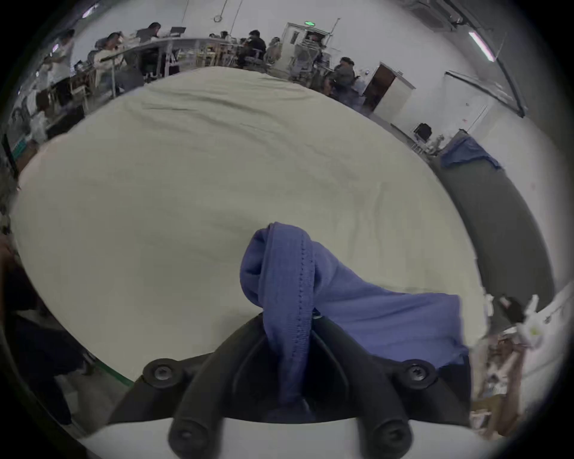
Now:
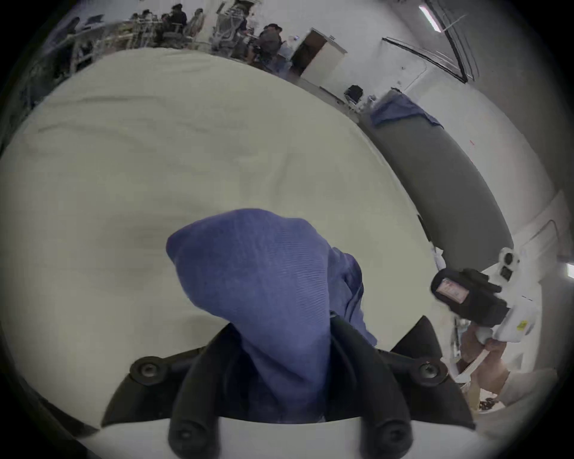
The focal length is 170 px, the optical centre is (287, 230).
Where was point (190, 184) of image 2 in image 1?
[314, 187]
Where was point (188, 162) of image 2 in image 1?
[310, 172]
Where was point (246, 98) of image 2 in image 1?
[341, 130]
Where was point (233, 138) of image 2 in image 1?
[338, 162]
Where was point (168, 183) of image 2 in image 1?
[297, 182]
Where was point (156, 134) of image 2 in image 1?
[281, 143]
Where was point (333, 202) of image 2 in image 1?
[410, 228]
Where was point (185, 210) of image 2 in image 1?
[312, 204]
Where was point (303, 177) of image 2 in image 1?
[389, 203]
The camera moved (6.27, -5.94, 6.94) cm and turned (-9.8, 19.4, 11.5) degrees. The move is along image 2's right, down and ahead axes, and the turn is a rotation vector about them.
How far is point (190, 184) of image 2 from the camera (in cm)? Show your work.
Same point in image 1: (314, 187)
Lens distortion: too large to triangulate
Estimated depth ≈ 20.4 cm
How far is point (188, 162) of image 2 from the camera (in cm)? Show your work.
Same point in image 1: (310, 172)
Lens distortion: too large to triangulate
Estimated depth ≈ 21.7 cm
